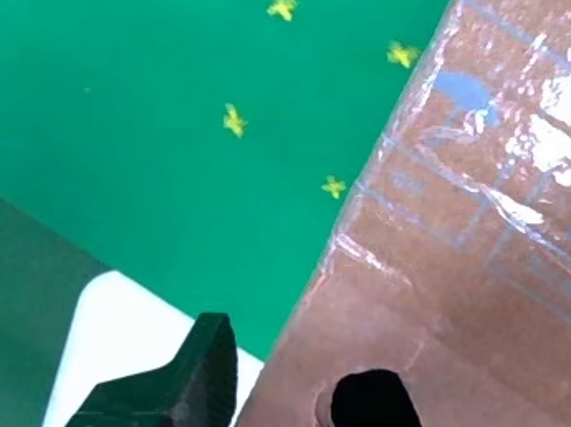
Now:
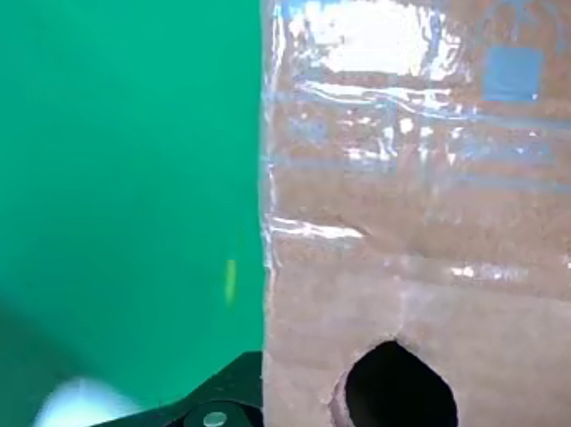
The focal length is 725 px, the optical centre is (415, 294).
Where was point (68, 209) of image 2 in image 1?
[14, 17]
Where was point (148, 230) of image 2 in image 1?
[119, 35]
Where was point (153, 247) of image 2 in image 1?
[130, 58]
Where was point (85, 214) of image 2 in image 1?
[36, 22]
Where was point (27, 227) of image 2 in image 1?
out of view
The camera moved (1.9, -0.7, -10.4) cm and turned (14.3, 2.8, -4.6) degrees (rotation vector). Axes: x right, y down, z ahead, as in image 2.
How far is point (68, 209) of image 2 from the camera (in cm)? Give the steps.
Match in image 1: (14, 17)
Lens distortion: small
With the camera's turn undone = (14, 17) rotated by (-14.3, -2.8, 4.6) degrees = (11, 175)
Parallax in x = 11 - 68 = -57 px
Pixels from centre = 11 - 415 = -404 px
Depth = (focal length * move right - pixels from centre * move ahead) / parallax = (725 * 1.9 - (-404) * (-10.4)) / (-57) = (1377.5 - 4201.6) / (-57) = -2824.1 / (-57) = 49.5 cm
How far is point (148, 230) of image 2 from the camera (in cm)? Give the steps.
Match in image 1: (119, 35)
Lens distortion: small
With the camera's turn undone = (119, 35) rotated by (-14.3, -2.8, 4.6) degrees = (110, 200)
Parallax in x = 110 - 148 = -38 px
Pixels from centre = 110 - 415 = -305 px
Depth = (focal length * move right - pixels from centre * move ahead) / parallax = (725 * 1.9 - (-305) * (-10.4)) / (-38) = (1377.5 - 3172) / (-38) = -1794.5 / (-38) = 47.2 cm
